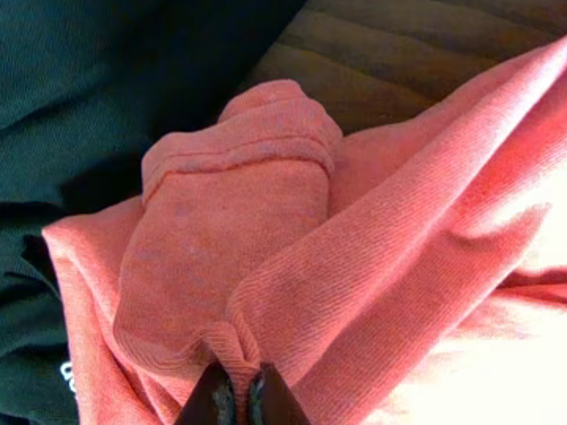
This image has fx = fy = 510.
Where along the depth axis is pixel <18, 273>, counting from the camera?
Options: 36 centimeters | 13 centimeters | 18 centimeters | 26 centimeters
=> 18 centimeters
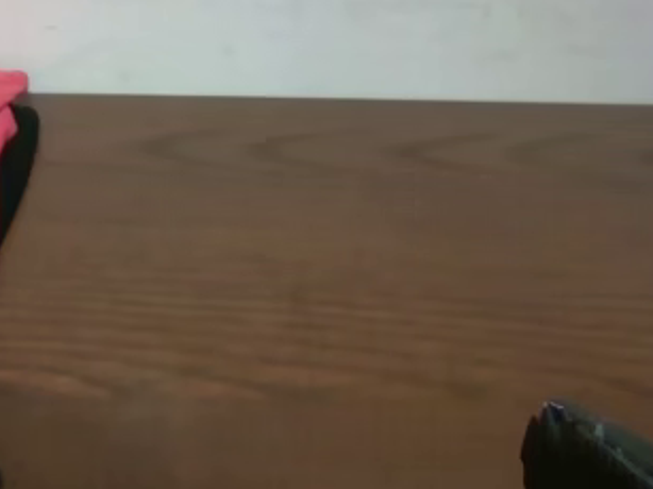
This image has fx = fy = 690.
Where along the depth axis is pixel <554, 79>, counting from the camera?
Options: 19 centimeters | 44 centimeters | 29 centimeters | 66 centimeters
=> 66 centimeters
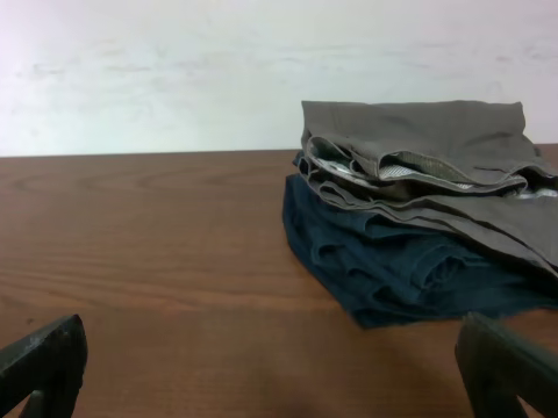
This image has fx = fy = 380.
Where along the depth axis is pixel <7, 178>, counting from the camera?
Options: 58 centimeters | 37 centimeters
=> 58 centimeters
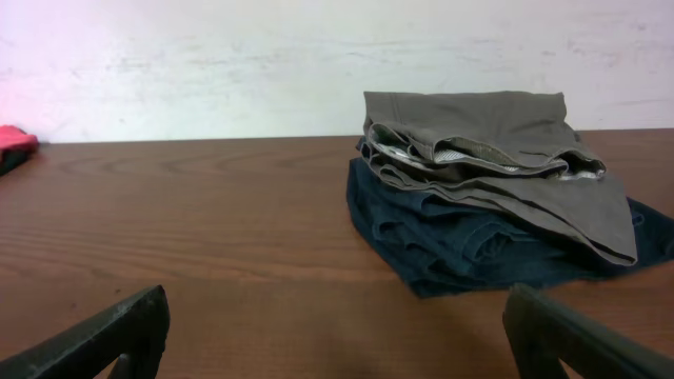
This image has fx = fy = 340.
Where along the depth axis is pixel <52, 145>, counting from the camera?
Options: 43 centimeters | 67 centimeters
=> 67 centimeters
